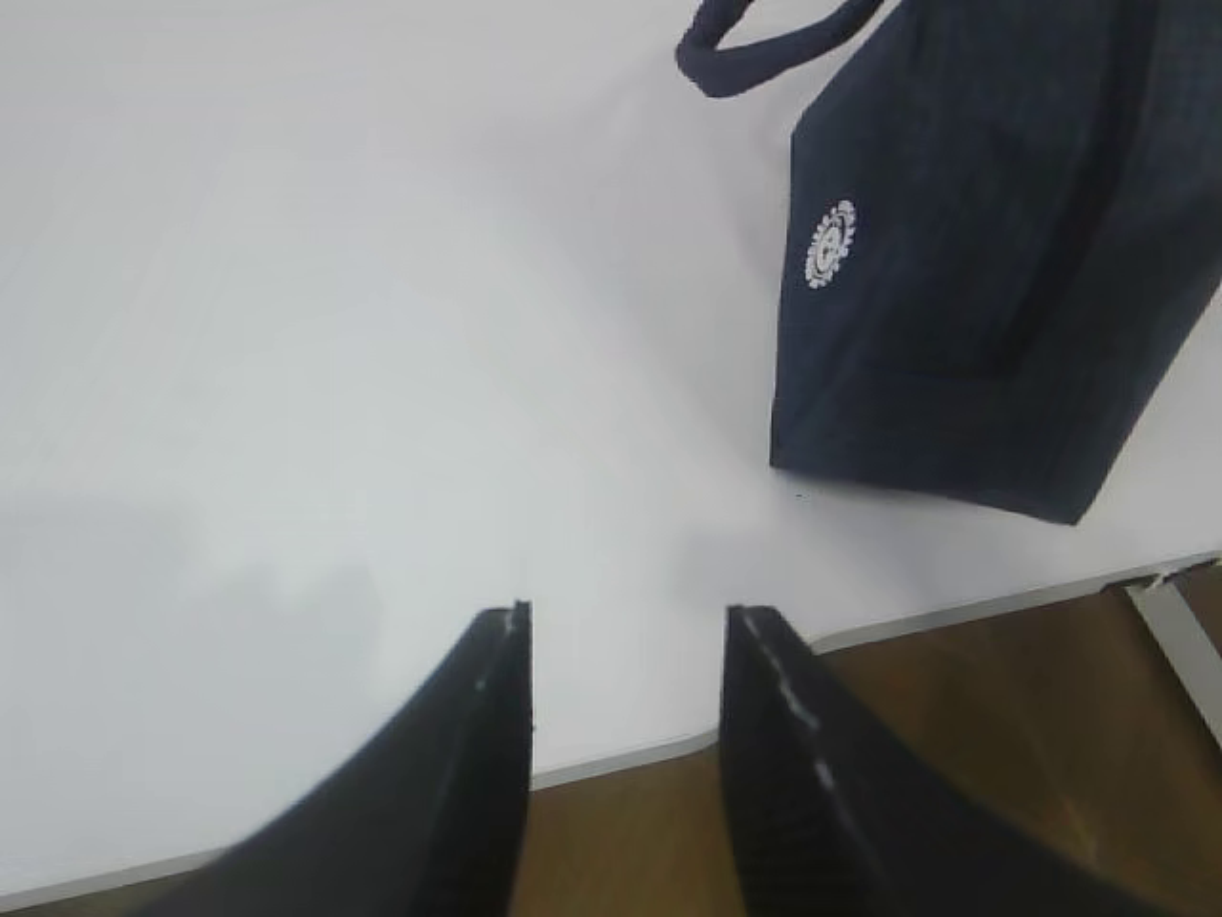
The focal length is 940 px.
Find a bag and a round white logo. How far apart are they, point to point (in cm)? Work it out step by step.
Bag: at (1003, 253), depth ≈ 27.1 cm
Round white logo: at (837, 228), depth ≈ 34.9 cm
Gap in the image plane ≈ 3.7 cm
Depth gap = 34.9 - 27.1 = 7.8 cm
Straight-line distance = sqrt(gap in the image plane^2 + depth gap^2) = sqrt(3.7^2 + 7.8^2) = 8.6 cm
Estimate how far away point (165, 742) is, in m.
0.34
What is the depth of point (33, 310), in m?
0.46
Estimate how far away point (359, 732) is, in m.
0.34
